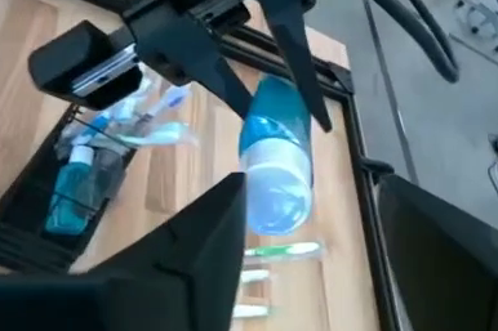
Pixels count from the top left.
Which way should I jog the tool to line it up with the white cap at column 83, row 151, left or right? left
